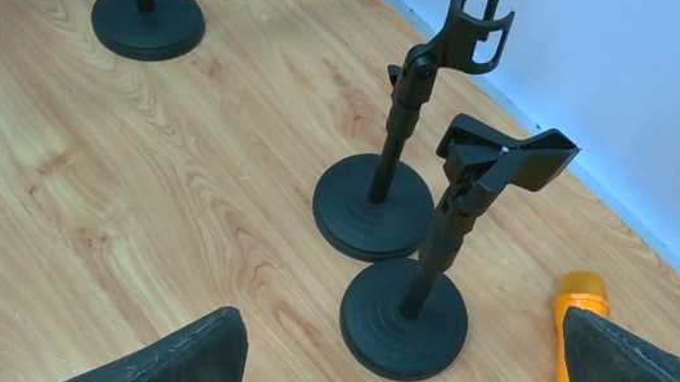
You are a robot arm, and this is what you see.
The left/right gap between the gripper fingers and the orange cylinder seen at [584, 293] measures 16cm to the right.
